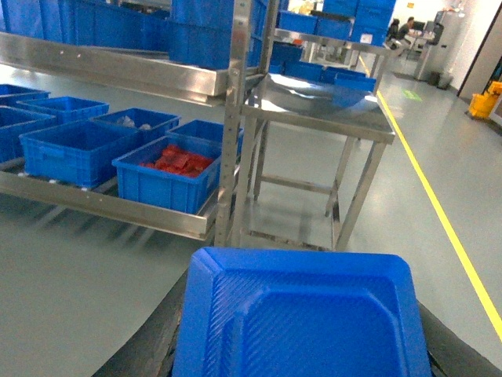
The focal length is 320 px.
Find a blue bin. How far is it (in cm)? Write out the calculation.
Location: (267, 312)
Edges: (182, 312), (419, 312)
Size in the image = 419 - 182 = 237 px
True size ~ 5.0 cm
Distance from the camera = focal length * true size / size in the image = 320 * 5.0 / 237 = 6.8 cm
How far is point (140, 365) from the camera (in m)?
0.06
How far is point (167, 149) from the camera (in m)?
1.59
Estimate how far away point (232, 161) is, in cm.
121.7
